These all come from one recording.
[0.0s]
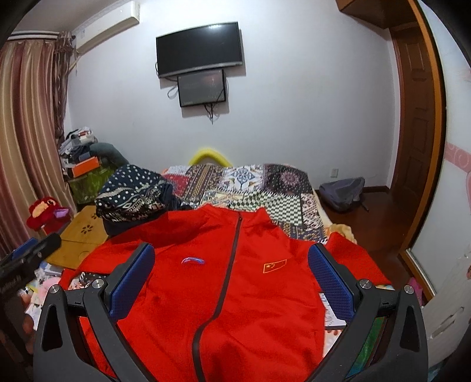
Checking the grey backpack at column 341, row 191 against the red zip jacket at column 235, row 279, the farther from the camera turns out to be the grey backpack.
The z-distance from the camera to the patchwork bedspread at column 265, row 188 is 0.80 m.
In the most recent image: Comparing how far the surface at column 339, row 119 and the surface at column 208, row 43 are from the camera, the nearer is the surface at column 208, row 43.
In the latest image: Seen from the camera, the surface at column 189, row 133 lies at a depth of 1.56 m.
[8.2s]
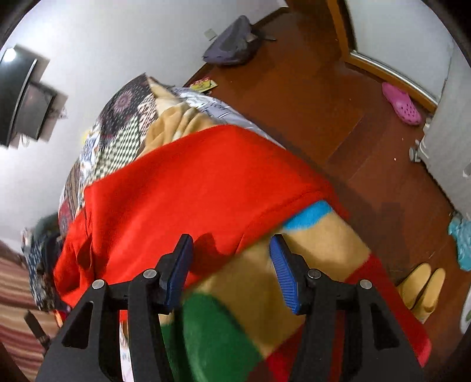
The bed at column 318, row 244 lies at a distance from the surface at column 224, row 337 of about 0.08 m.
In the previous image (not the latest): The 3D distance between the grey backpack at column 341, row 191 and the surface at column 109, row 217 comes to 1.64 m.
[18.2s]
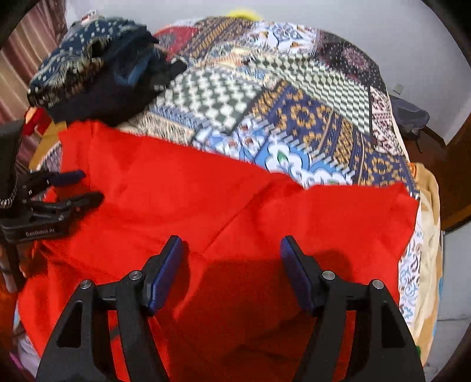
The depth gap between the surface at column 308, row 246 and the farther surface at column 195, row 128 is 0.11 m.
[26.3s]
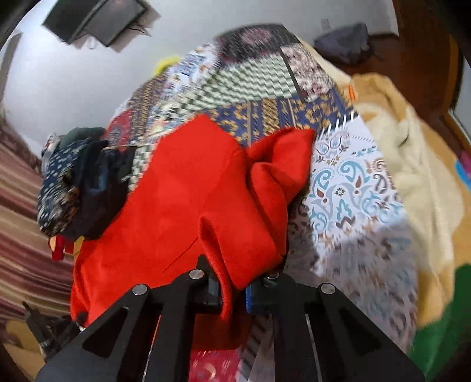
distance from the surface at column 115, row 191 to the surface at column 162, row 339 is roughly 0.39 m
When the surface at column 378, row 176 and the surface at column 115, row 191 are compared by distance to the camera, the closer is the surface at column 378, row 176.
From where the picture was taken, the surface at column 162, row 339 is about 0.04 m away.
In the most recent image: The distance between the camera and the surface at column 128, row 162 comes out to 0.39 m.
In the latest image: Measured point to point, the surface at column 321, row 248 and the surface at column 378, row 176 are 0.07 m apart.
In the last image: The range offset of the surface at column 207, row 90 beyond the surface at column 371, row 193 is 0.28 m.
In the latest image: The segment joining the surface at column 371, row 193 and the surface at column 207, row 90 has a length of 0.41 m.
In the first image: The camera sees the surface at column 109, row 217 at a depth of 0.44 m.
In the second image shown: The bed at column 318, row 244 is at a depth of 0.10 m.
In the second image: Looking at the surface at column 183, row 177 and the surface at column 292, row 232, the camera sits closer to the surface at column 292, row 232.
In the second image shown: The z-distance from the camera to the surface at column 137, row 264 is 0.14 m.
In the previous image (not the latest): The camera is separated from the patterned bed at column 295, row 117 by 0.24 m.
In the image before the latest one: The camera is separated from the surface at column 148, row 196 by 0.16 m.
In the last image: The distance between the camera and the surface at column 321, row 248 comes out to 0.11 m.
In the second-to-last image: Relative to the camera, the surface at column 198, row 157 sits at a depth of 0.18 m.
